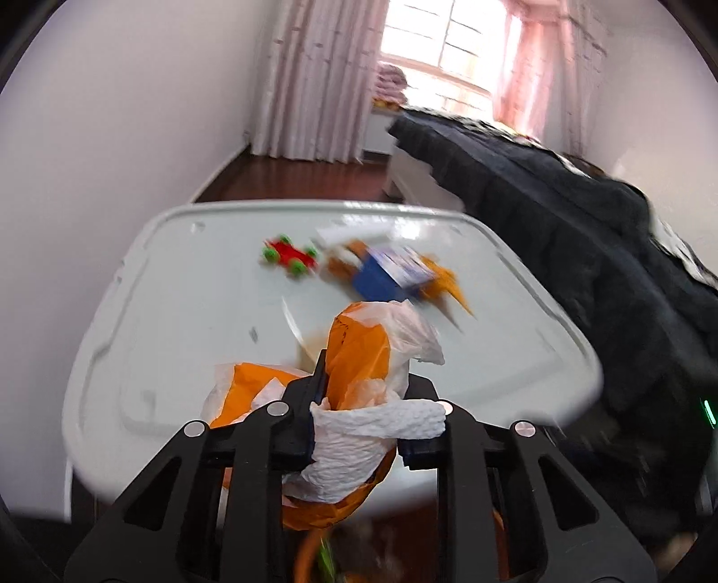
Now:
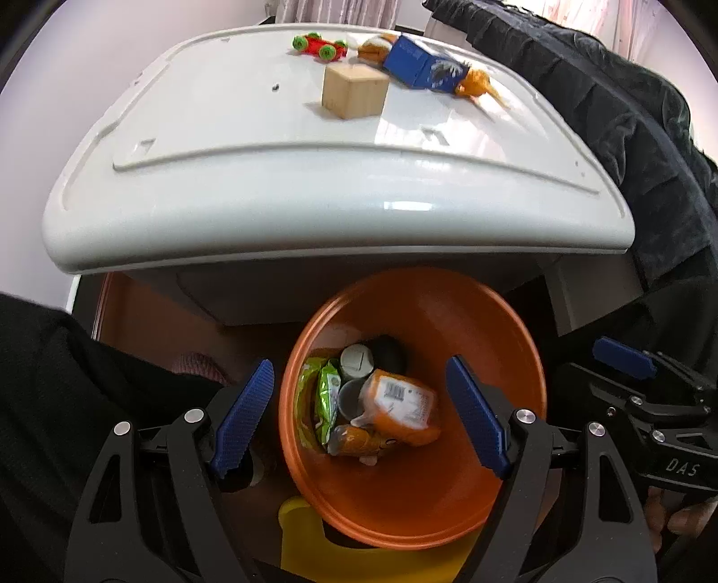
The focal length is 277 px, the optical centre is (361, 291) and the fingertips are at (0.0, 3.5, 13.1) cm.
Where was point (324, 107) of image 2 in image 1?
[300, 368]
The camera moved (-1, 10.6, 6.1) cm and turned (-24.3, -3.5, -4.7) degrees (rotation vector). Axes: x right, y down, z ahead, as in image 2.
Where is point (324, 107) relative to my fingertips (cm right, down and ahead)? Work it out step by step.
Same point in image 1: (300, 368)
Lens distortion: too large to triangulate
Estimated depth ≈ 18.0 cm
Right of the camera ≈ -2.9 cm
Down from the camera ≈ -14.4 cm
Offset = (right, down, depth) − fingertips = (-2.9, -14.4, 18.0) − (0.0, 3.5, 13.1) = (-2.9, -17.9, 4.9) cm
Between the fingers? no
